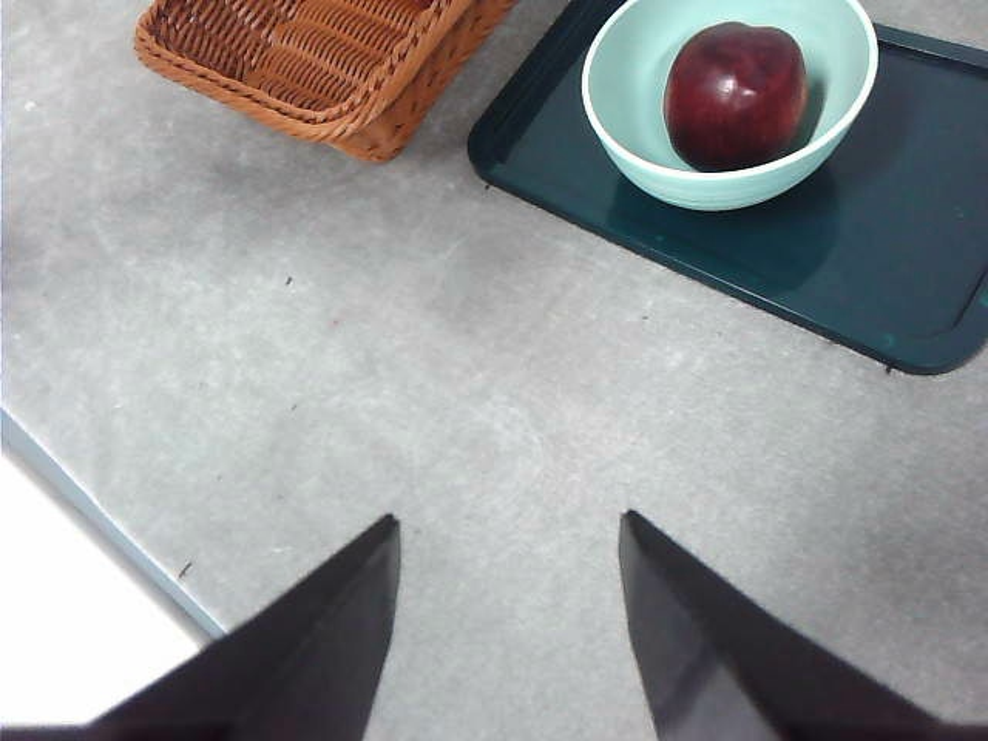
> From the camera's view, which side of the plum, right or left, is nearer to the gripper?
left
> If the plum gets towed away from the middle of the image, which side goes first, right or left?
right
